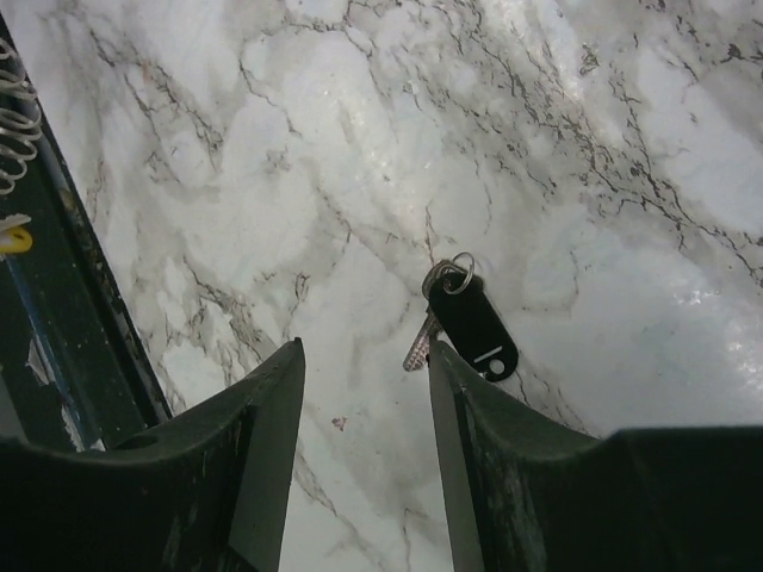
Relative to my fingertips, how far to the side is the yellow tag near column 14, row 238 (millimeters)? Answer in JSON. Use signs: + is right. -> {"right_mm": -209}
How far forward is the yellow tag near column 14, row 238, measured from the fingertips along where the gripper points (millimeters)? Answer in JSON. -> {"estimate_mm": 117}
